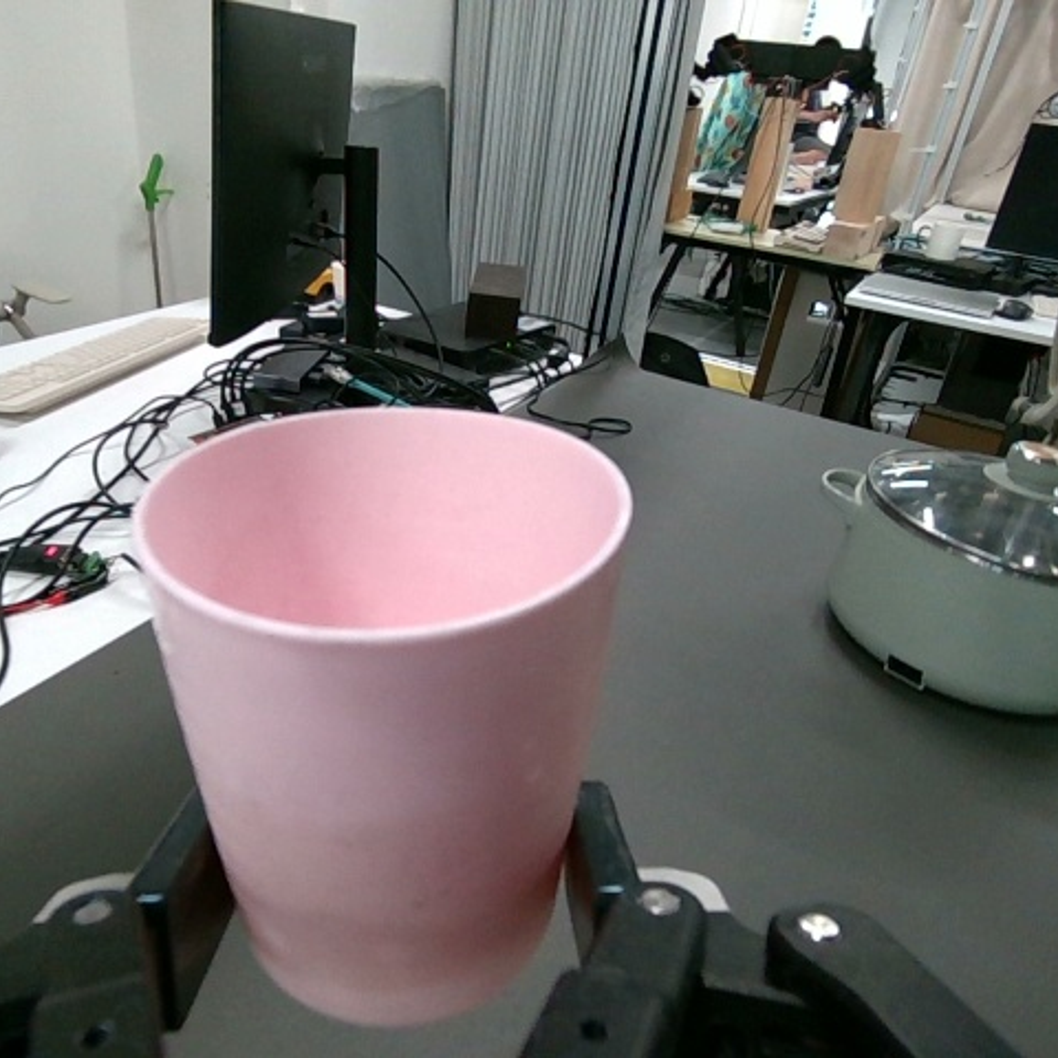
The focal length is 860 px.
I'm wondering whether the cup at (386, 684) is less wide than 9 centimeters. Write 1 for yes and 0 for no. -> 1
